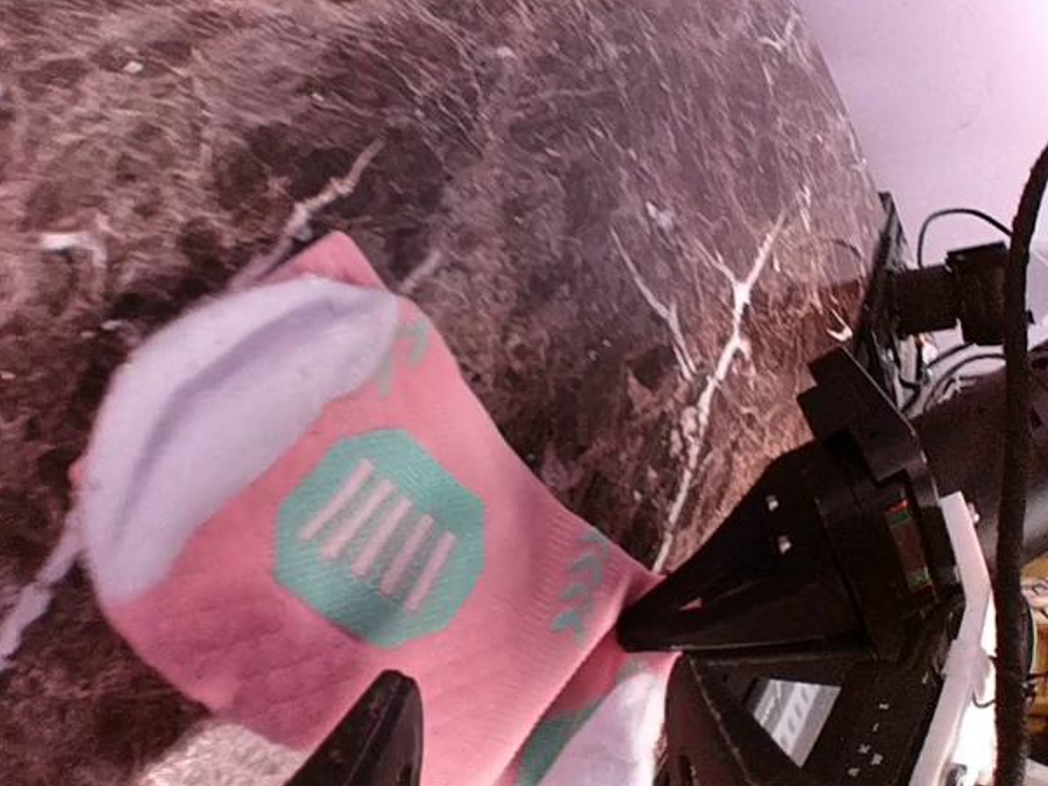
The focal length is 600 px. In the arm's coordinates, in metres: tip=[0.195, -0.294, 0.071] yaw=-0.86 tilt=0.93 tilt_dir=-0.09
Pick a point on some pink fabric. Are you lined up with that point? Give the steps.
Pink fabric: at (244, 645)
Where the gripper would land if it went straight down: (392, 633)
Gap right in the picture ≈ -0.035 m
Gap up in the picture ≈ 0.001 m
Picture right, in the arm's axes = (cos(yaw), sin(yaw)) = (cos(-0.86), sin(-0.86)) = (0.652, -0.758)
Picture up, in the arm's axes = (-sin(yaw), cos(yaw)) = (0.758, 0.652)
Move = gap right × picture right + gap up × picture up = -0.035 × (0.652, -0.758) + 0.001 × (0.758, 0.652) = (-0.022, 0.027) m
Goal = tip + move = (0.195, -0.294) + (-0.022, 0.027) = (0.173, -0.267) m
Distance to move = √((-0.022)² + 0.027²) = 0.035 m
Lined up (within 0.02 m)? 0.035 ≥ 0.02, so no
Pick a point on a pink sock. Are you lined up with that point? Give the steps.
Pink sock: at (311, 514)
Where the gripper would land if it went straight down: (392, 633)
Gap right in the picture ≈ -0.019 m
Gap up in the picture ≈ 0.028 m
Picture right, in the arm's axes = (cos(yaw), sin(yaw)) = (cos(-0.86), sin(-0.86)) = (0.652, -0.758)
Picture up, in the arm's axes = (-sin(yaw), cos(yaw)) = (0.758, 0.652)
Move = gap right × picture right + gap up × picture up = -0.019 × (0.652, -0.758) + 0.028 × (0.758, 0.652) = (0.009, 0.033) m
Goal = tip + move = (0.195, -0.294) + (0.009, 0.033) = (0.204, -0.261) m
Distance to move = √(0.009² + 0.033²) = 0.034 m
Lined up (within 0.02 m)? 0.034 ≥ 0.02, so no
